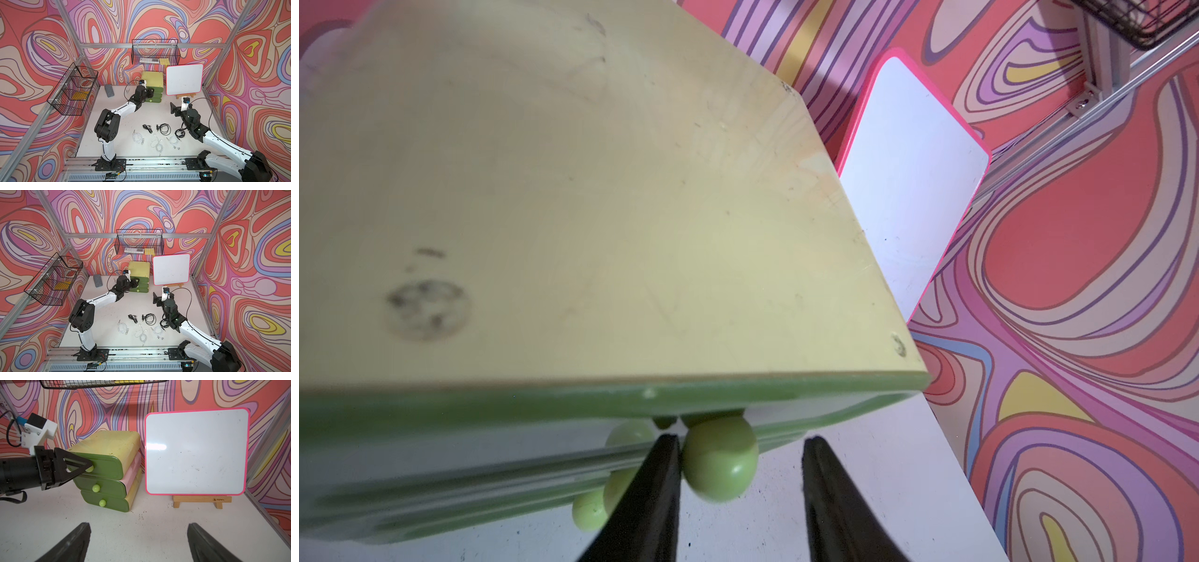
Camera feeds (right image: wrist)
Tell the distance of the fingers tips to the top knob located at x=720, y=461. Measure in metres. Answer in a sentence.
The top knob located at x=720, y=461 is located 0.012 metres from the end effector's fingertips.
